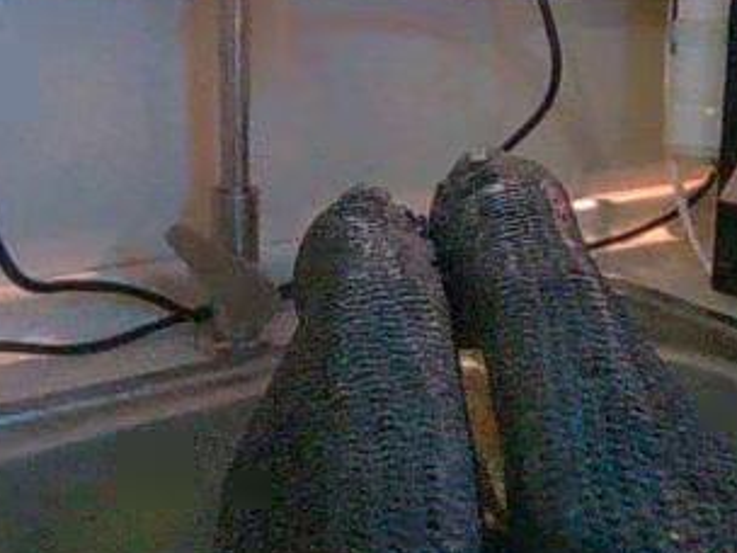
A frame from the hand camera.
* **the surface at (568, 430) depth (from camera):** 64 mm
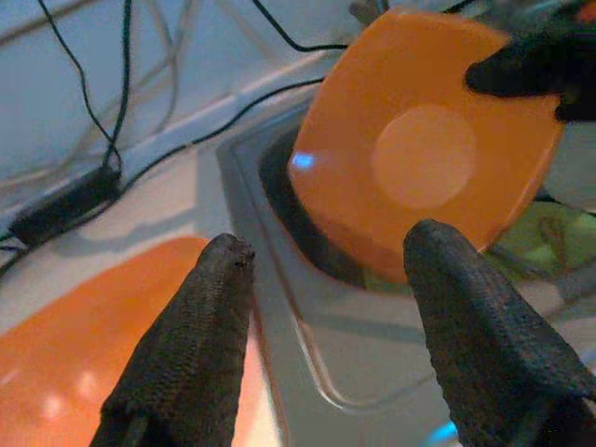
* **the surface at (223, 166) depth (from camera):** 407 mm
